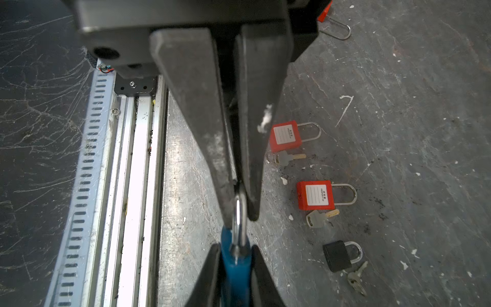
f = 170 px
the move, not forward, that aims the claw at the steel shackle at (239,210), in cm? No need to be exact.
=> right 0, up 3
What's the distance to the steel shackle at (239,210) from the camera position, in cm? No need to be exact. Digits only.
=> 8
